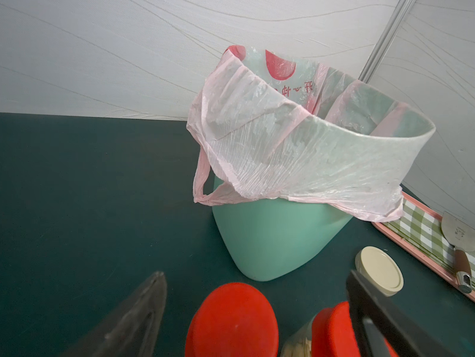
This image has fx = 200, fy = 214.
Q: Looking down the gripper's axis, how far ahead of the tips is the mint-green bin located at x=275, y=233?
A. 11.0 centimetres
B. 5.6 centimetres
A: A. 11.0 centimetres
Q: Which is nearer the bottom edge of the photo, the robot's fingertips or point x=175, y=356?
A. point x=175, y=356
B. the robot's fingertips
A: A. point x=175, y=356
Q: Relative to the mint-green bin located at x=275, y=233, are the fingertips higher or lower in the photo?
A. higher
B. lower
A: B. lower
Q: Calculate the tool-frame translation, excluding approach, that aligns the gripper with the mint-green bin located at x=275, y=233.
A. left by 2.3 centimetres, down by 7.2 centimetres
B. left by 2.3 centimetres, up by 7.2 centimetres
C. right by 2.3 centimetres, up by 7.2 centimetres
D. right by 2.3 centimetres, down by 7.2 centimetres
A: D. right by 2.3 centimetres, down by 7.2 centimetres
